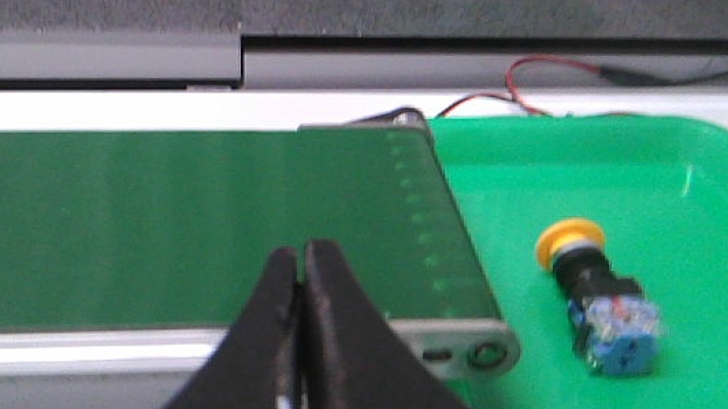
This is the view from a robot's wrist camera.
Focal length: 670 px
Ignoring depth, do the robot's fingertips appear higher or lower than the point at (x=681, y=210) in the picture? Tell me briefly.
In the picture, the robot's fingertips appear lower than the point at (x=681, y=210).
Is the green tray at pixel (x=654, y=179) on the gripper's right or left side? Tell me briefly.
Right, no doubt.
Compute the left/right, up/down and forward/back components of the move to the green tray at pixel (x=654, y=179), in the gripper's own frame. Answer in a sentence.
It's 245 mm right, 140 mm down and 334 mm forward.
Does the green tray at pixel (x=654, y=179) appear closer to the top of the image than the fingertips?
Yes.
